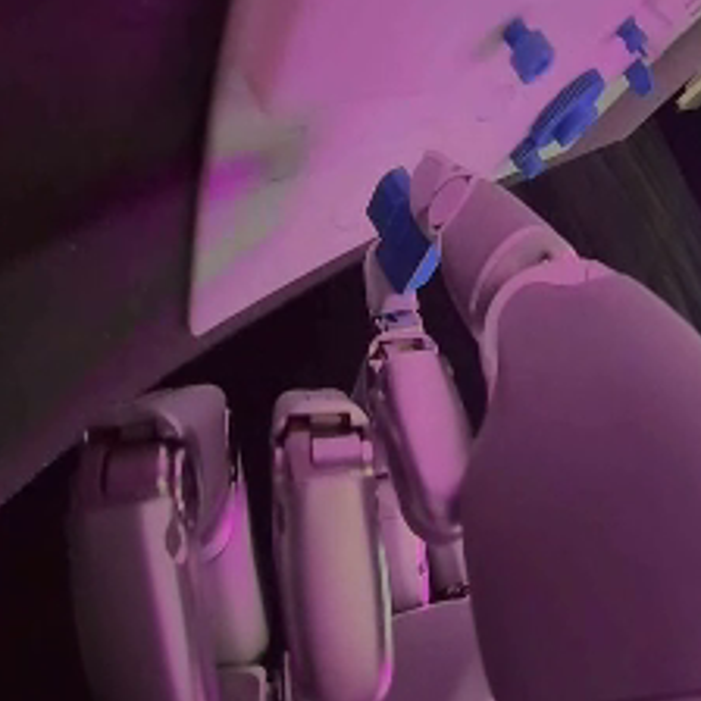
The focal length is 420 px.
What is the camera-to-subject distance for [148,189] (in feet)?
0.363

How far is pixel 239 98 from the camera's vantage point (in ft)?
0.318

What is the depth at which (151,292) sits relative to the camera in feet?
0.486

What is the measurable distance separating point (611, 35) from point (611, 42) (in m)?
0.012

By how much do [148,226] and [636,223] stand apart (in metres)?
1.510

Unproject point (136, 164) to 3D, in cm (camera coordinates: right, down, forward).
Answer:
(-5.6, -3.6, 10.1)

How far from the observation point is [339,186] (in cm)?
16.5

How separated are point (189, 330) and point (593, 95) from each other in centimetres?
26.1

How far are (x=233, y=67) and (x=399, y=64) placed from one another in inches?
1.57

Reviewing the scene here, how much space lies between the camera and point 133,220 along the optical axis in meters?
0.115

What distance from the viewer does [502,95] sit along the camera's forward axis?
0.180 m

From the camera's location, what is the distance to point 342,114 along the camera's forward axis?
125mm

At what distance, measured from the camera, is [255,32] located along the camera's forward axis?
0.079m

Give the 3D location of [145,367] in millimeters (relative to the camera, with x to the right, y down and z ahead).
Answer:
(-93, 6, 185)

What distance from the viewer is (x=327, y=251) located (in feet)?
0.710

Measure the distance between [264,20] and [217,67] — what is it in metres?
0.022

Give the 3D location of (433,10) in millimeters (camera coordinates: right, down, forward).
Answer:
(15, -63, 86)

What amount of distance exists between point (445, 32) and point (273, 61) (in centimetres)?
4.7
